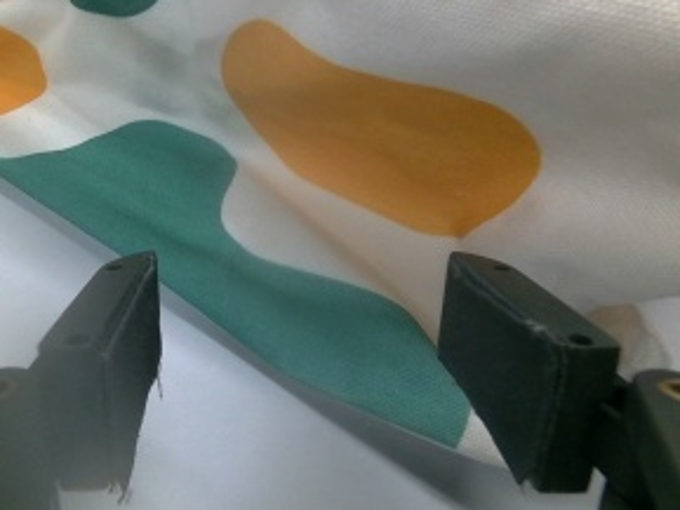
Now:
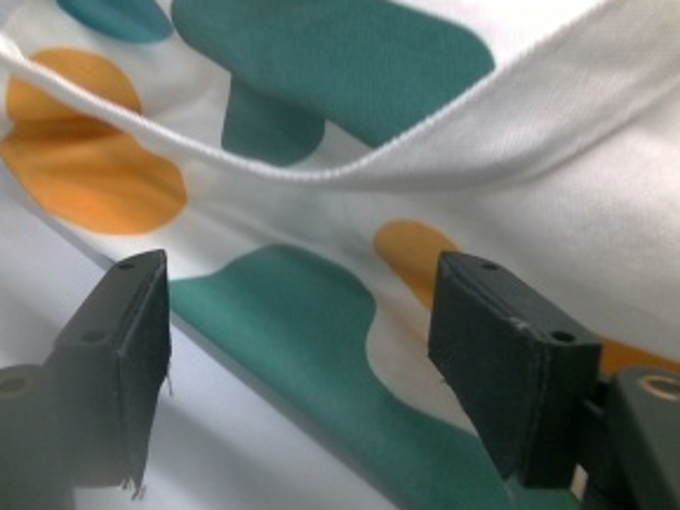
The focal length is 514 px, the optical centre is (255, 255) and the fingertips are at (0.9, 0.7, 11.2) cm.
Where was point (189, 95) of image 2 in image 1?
out of view
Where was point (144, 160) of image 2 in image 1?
out of view
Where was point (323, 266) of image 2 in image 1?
[188, 140]
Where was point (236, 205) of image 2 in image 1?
[95, 80]
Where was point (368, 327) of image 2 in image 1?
[226, 189]
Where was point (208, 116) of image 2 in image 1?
out of view
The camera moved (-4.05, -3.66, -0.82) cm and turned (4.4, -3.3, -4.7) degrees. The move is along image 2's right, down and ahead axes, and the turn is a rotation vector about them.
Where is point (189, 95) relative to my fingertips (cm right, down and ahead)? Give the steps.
Same point in image 1: out of view, so can't triangulate
Depth by eye ≈ 20.6 cm
Right of the camera = (x − centre x) × depth / focal length = (189 − 255) × 20.6 / 514 = -2.6 cm
Down from the camera = (y − centre y) × depth / focal length = (95 − 255) × 20.6 / 514 = -6.4 cm
From the fingertips = (right, down, depth) − fingertips = (-2.6, -6.4, 20.6) − (0.9, 0.7, 11.2) = (-3.5, -7.1, 9.4) cm
Between the fingers? no
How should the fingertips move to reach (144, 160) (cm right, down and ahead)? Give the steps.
Same point in image 1: out of view, so can't triangulate
Depth by eye ≈ 23.1 cm
Right of the camera = (x − centre x) × depth / focal length = (144 − 255) × 23.1 / 514 = -5.0 cm
Down from the camera = (y − centre y) × depth / focal length = (160 − 255) × 23.1 / 514 = -4.3 cm
From the fingertips = (right, down, depth) − fingertips = (-5.0, -4.3, 23.1) − (0.9, 0.7, 11.2) = (-5.9, -5.0, 11.9) cm
Between the fingers? no
